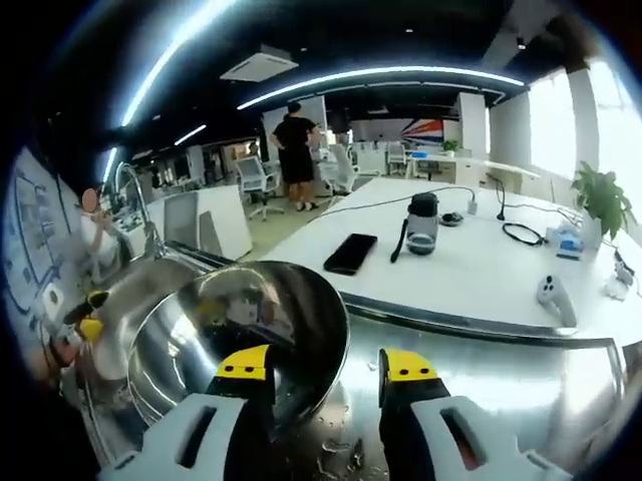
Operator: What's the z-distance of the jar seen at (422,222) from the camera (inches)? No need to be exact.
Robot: 17 inches
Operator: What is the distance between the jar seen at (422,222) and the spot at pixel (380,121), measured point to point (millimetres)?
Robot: 5238 millimetres
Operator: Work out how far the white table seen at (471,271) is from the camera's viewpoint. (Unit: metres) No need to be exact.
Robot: 0.38 metres
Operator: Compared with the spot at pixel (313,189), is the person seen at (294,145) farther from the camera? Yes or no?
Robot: no
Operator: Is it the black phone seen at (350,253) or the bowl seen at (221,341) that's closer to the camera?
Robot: the bowl
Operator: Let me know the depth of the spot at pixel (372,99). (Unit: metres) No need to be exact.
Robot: 4.16 metres
